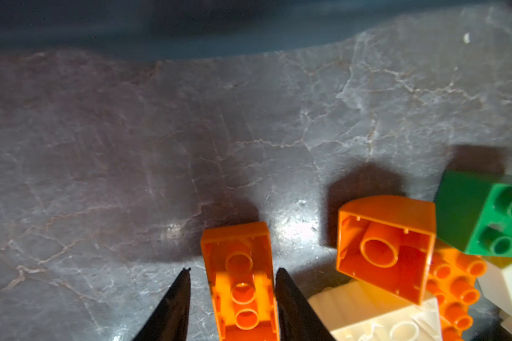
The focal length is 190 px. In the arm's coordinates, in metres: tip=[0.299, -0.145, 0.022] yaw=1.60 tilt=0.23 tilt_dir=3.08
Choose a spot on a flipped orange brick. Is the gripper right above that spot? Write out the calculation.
Flipped orange brick: pixel (241, 284)
Where the gripper would land: (233, 278)
Offset right in the image ≈ 0.004 m
Offset up in the image ≈ 0.003 m
Image right, in the arm's axes = (cos(yaw), sin(yaw)) = (cos(1.60), sin(1.60)) = (-0.029, 1.000)
Image up, in the arm's axes = (-sin(yaw), cos(yaw)) = (-1.000, -0.029)
Move = offset right × image right + offset up × image up = 0.004 × (-0.029, 1.000) + 0.003 × (-1.000, -0.029) = (-0.003, 0.004) m
Goal = tip + move = (0.299, -0.145) + (-0.003, 0.004) = (0.296, -0.141) m
Length of the move = √((-0.003)² + 0.004²) = 0.005 m
Lined up (within 0.02 m)? 0.005 < 0.02, so yes
